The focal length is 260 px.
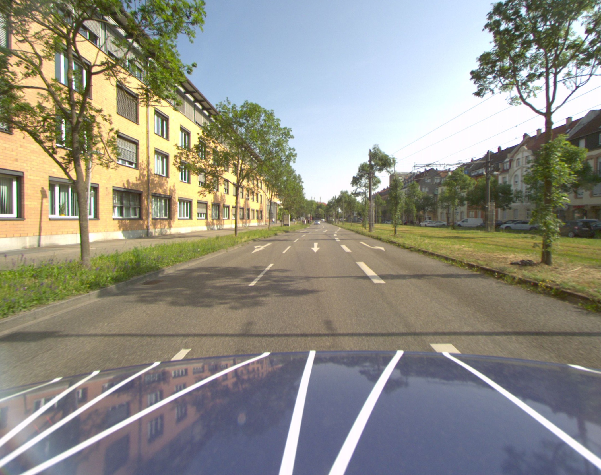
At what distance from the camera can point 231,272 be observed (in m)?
8.74

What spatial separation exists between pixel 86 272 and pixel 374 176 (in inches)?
934

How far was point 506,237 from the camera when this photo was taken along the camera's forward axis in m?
18.5

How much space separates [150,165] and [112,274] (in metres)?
16.5

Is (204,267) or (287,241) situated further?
(287,241)

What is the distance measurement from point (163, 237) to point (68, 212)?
22.3 feet

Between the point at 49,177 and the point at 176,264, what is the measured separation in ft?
29.7

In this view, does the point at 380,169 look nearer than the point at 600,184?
Yes

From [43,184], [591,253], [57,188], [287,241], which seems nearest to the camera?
[591,253]

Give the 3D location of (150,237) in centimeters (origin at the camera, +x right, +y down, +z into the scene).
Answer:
(-1102, -3, 1982)

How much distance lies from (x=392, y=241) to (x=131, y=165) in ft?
60.6

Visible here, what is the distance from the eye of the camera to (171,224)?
22.8 meters

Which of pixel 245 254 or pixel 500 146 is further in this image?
pixel 500 146

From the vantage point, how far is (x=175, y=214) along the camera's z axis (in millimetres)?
23293

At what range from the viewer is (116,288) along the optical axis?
6.48m

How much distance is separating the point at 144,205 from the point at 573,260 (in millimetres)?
23328

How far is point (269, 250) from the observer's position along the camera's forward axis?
46.3 feet

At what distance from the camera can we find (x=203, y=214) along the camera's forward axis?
30.1m

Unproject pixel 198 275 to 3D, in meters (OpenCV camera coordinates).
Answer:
(-3.09, 1.15, 8.21)

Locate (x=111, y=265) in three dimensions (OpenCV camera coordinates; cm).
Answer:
(-591, 86, 853)

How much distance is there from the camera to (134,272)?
764cm

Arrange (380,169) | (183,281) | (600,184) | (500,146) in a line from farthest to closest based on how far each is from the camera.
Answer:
(500,146)
(600,184)
(380,169)
(183,281)

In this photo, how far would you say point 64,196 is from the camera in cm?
1403
